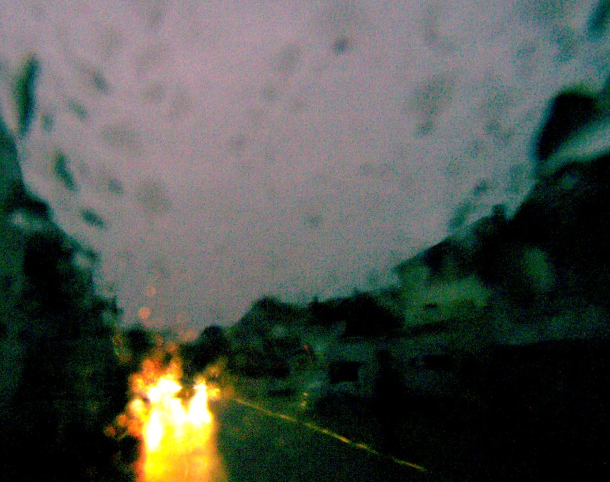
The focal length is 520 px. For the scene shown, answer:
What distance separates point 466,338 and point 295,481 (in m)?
15.7

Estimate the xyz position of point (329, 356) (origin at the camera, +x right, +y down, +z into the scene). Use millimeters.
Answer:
(1004, 4285, 20029)

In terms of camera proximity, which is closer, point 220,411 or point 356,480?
point 356,480

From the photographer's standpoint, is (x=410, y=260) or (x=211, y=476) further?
(x=410, y=260)

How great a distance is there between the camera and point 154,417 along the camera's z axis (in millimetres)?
21037

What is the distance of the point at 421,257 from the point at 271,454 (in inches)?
1301

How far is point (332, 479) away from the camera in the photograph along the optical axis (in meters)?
7.92

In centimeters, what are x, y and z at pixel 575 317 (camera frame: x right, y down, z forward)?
(620, 188, 1347)

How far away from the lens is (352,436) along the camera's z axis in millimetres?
13191

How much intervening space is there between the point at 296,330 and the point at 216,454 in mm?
47342

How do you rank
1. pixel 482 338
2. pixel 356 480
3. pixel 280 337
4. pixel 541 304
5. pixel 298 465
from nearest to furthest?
pixel 356 480 → pixel 298 465 → pixel 541 304 → pixel 482 338 → pixel 280 337

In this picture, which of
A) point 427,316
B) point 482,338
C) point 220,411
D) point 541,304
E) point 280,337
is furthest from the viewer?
point 280,337

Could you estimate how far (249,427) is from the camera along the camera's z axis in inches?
649

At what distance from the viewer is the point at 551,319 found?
1454 cm

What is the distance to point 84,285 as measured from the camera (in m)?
31.7

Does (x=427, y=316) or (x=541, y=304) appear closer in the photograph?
(x=541, y=304)

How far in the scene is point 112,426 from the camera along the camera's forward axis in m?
9.14

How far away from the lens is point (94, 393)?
31.2 feet

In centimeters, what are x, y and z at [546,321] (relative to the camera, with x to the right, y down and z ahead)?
(609, 214, 1461)

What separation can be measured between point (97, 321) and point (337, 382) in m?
22.2

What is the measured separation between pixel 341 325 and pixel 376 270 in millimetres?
23220

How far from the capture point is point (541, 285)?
15283mm

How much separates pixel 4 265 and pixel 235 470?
32.2ft
